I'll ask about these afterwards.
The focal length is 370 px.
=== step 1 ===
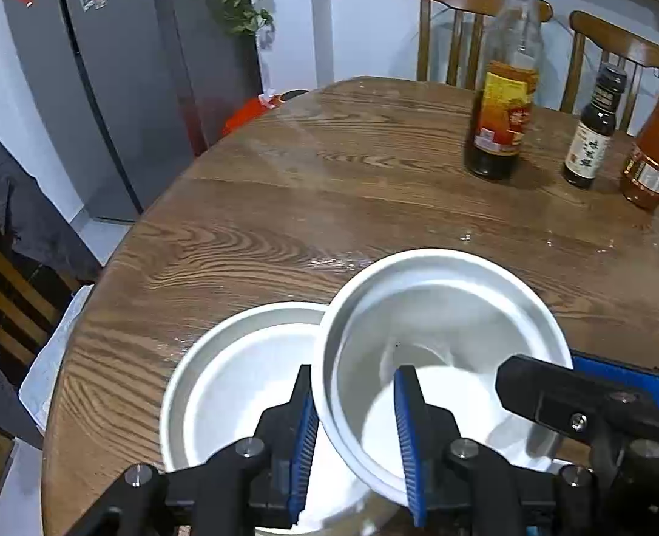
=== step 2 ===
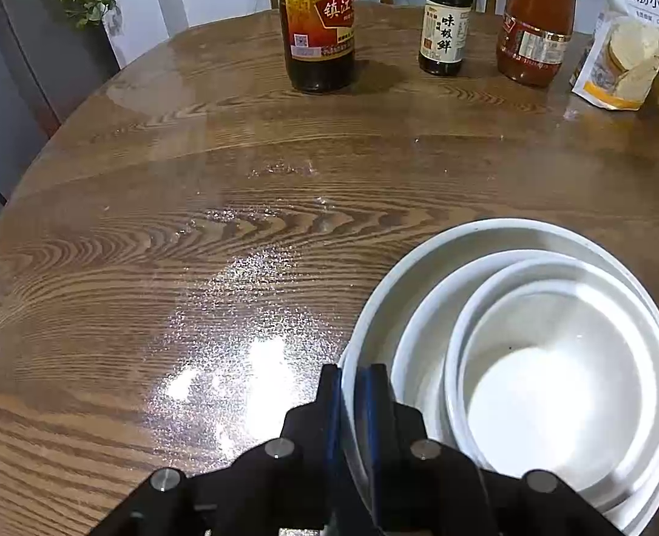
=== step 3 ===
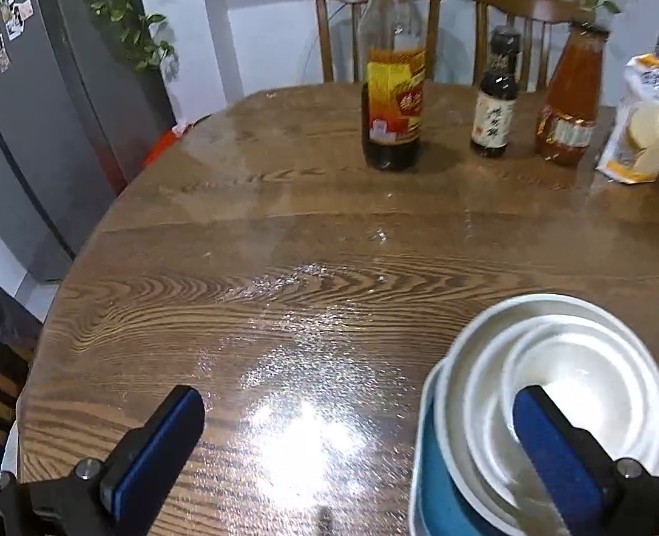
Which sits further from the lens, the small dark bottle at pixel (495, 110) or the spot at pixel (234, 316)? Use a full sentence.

Of the spot at pixel (234, 316) and the small dark bottle at pixel (495, 110), the camera is farther from the small dark bottle at pixel (495, 110).

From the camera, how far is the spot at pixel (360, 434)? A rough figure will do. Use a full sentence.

From where the picture was taken, the spot at pixel (360, 434) is about 215 mm away.

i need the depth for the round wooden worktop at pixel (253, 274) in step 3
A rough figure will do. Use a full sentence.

The round wooden worktop at pixel (253, 274) in step 3 appears at a camera distance of 310 mm.

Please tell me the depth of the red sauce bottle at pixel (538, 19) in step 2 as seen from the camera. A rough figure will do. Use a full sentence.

Along the camera's viewing axis, the red sauce bottle at pixel (538, 19) in step 2 is 245 mm out.

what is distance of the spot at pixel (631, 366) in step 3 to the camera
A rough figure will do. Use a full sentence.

The spot at pixel (631, 366) in step 3 has a depth from the camera of 145 mm.

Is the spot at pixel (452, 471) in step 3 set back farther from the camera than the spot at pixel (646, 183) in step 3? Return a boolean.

False

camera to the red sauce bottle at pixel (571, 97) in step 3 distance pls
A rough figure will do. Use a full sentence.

From the lens, the red sauce bottle at pixel (571, 97) in step 3 is about 311 mm away.

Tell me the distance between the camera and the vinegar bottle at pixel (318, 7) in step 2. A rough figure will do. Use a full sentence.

Looking through the camera, the vinegar bottle at pixel (318, 7) in step 2 is about 231 mm away.

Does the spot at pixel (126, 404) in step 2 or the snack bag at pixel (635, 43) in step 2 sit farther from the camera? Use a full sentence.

Comparing how far the spot at pixel (126, 404) in step 2 and the snack bag at pixel (635, 43) in step 2 are from the camera, the farther is the snack bag at pixel (635, 43) in step 2.

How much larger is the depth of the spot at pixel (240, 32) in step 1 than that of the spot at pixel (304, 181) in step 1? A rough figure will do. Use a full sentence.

Relative to the camera, the spot at pixel (240, 32) in step 1 is deeper than the spot at pixel (304, 181) in step 1 by 672 mm.

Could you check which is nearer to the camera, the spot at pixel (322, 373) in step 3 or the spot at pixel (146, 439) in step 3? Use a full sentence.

Between the spot at pixel (322, 373) in step 3 and the spot at pixel (146, 439) in step 3, the lens is nearest to the spot at pixel (146, 439) in step 3.

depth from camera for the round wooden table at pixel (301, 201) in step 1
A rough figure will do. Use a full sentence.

The round wooden table at pixel (301, 201) in step 1 sits 365 mm from the camera.

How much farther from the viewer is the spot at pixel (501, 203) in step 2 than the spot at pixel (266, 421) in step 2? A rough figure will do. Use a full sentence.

The depth gap between the spot at pixel (266, 421) in step 2 and the farther spot at pixel (501, 203) in step 2 is 62 mm.

